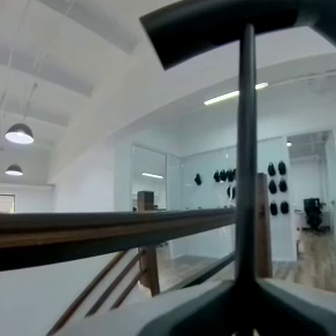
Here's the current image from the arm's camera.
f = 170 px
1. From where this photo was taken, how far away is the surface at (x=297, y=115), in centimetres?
270.0
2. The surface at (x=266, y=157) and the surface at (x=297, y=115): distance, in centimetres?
107.3
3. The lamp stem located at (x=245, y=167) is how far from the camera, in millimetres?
89
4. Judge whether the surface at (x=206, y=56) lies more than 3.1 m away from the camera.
No.
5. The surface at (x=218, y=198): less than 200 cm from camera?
No.
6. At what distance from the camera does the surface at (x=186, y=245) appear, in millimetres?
3720
